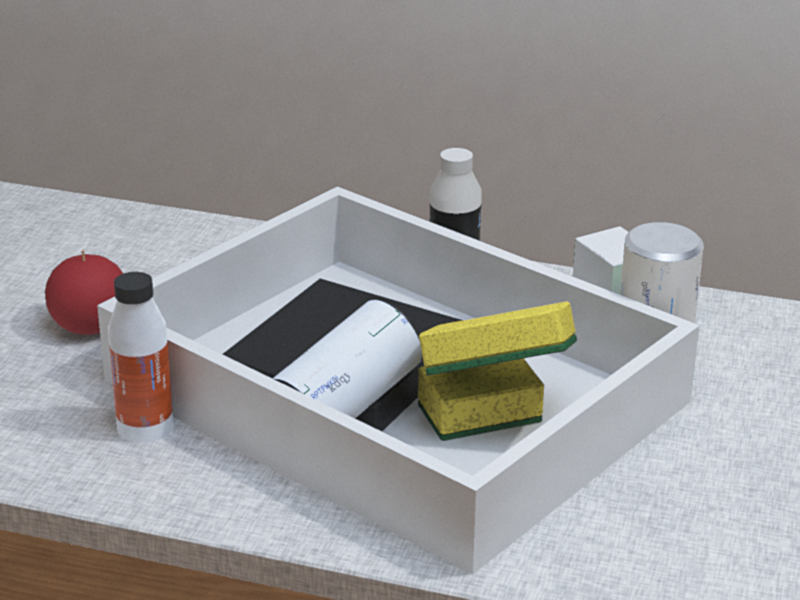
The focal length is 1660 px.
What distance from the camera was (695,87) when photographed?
72.07 inches

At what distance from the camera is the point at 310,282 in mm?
1570

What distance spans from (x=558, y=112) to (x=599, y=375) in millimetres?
541

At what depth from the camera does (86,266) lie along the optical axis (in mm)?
1460

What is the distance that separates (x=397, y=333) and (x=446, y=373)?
6.1 cm

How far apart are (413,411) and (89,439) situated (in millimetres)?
266

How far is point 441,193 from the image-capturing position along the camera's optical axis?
1544 mm

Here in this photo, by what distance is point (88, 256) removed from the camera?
147.6 centimetres

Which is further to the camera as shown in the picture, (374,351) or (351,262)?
(351,262)

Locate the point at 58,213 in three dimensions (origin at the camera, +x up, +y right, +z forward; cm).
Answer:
(8.9, -35.0, 169.9)

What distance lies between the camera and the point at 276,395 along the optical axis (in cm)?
127.2

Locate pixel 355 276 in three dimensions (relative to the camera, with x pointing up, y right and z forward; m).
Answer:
(0.022, -0.042, 1.581)

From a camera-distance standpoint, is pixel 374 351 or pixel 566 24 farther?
pixel 566 24

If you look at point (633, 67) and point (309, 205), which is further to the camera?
point (633, 67)

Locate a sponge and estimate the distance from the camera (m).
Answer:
[481,399], 1.334 m

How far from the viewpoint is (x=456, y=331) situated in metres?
1.295

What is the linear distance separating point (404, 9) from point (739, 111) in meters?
0.394

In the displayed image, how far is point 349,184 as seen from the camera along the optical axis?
6.635ft
